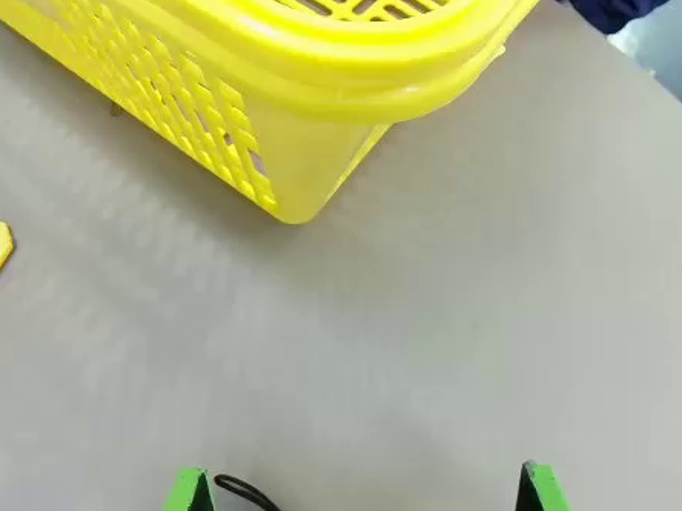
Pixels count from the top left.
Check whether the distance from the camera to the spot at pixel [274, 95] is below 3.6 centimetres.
no
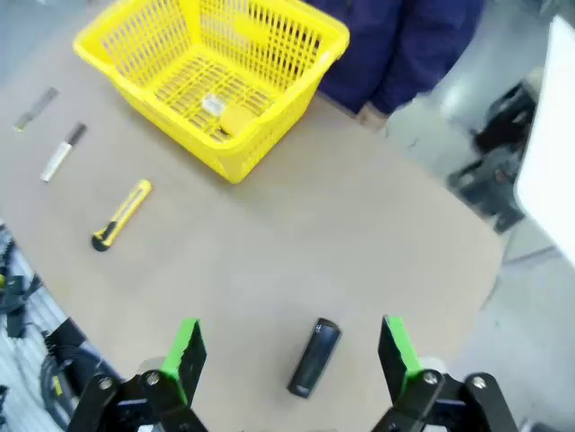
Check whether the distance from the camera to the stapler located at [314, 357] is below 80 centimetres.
yes
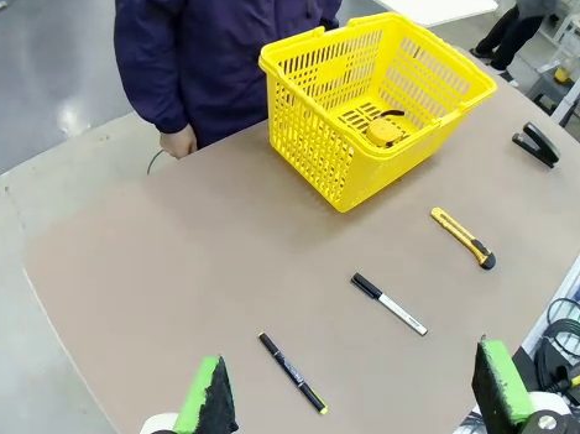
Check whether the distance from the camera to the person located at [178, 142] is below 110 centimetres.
yes
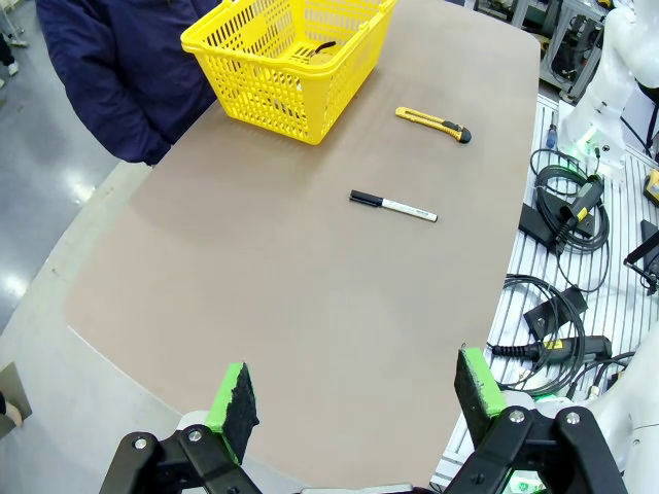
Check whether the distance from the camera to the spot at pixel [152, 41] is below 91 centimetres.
yes
